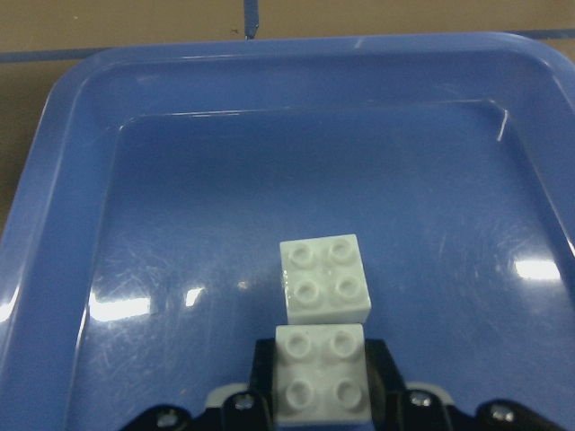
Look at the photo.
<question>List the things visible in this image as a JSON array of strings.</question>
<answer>["blue tray", "white studded block in the gripper", "white studded block on the tray", "black gripper", "brown surface with dark lines"]</answer>
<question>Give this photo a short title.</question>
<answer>Two white blocks and a blue tray</answer>
<question>Find which of pixel x=95, y=280 and pixel x=301, y=103 lies farther from the camera.</question>
<answer>pixel x=301, y=103</answer>
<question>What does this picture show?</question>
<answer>A black gripper holds a white studded block over a blue tray, right next to another white block of the same kind.</answer>
<question>Please tell me the depth of the loose block at x=323, y=277 as seen from the camera. Report lengths in centimeters.</question>
<answer>approximately 16.2 cm</answer>
<question>Along the viewing direction, how far away is the held block at x=322, y=373? Report lengths in centimeters.</question>
<answer>approximately 14.3 cm</answer>
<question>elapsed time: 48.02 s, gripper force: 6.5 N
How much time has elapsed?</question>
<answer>The elapsed time is 48.02 s.</answer>
